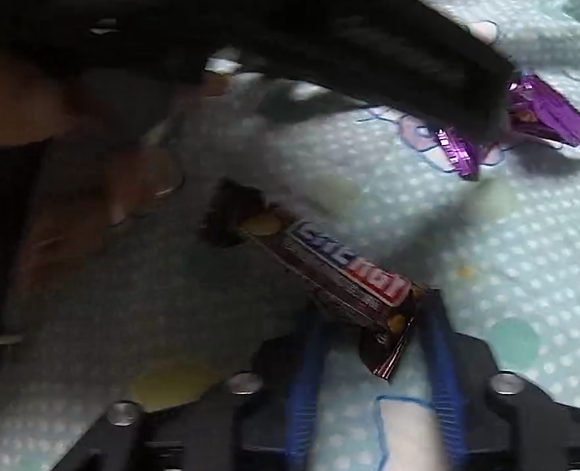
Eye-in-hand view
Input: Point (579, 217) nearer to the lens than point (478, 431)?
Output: nope
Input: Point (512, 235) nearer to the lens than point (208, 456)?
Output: nope
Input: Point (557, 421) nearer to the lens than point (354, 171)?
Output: yep
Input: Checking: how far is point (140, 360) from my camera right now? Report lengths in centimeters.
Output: roughly 12.0 centimeters
